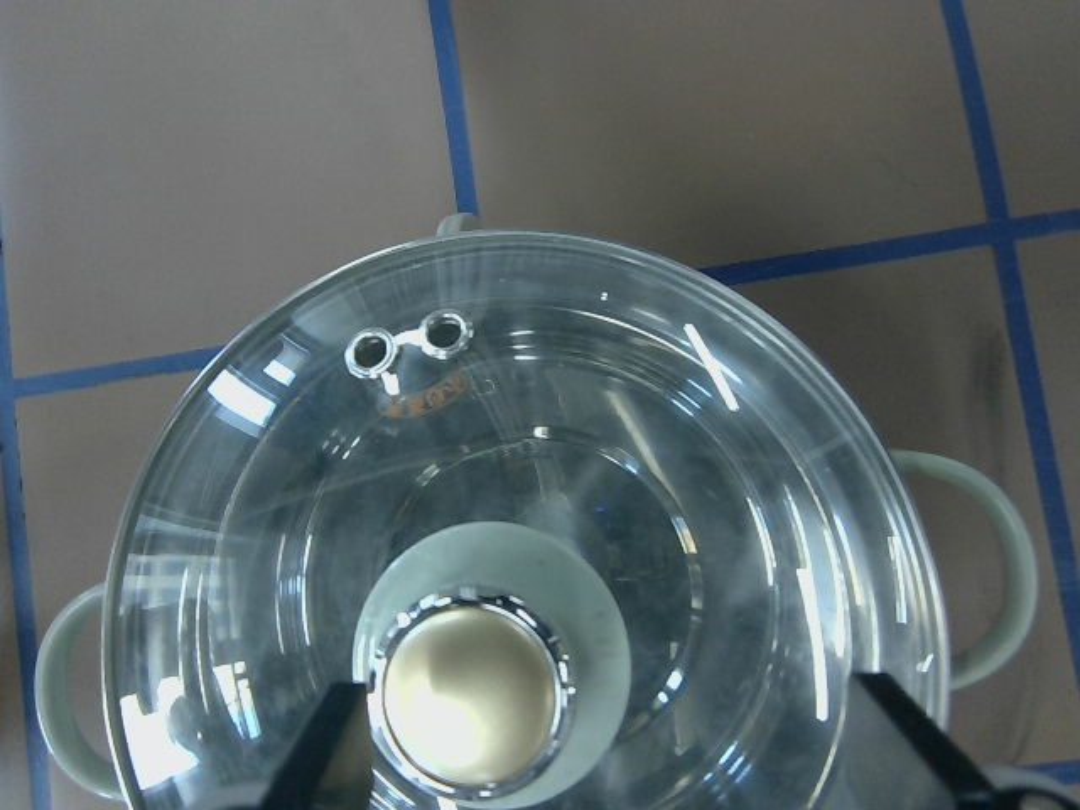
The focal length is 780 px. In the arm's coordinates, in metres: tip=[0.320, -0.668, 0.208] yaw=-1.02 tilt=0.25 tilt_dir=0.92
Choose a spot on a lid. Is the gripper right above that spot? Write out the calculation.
Lid: pixel (583, 566)
Going straight down, the gripper lands at: (605, 665)
Error right in the image ≈ -0.004 m
Error up in the image ≈ 0.024 m
Image right, in the arm's axes = (cos(yaw), sin(yaw)) = (cos(-1.02), sin(-1.02)) = (0.523, -0.852)
Image up, in the arm's axes = (-sin(yaw), cos(yaw)) = (0.852, 0.523)
Move = error right × image right + error up × image up = -0.004 × (0.523, -0.852) + 0.024 × (0.852, 0.523) = (0.018, 0.016) m
New position = tip + move = (0.320, -0.668) + (0.018, 0.016) = (0.338, -0.652) m
Length of the move = √(0.018² + 0.016²) = 0.024 m
Lined up (within 0.02 m)? 0.024 ≥ 0.02, so no
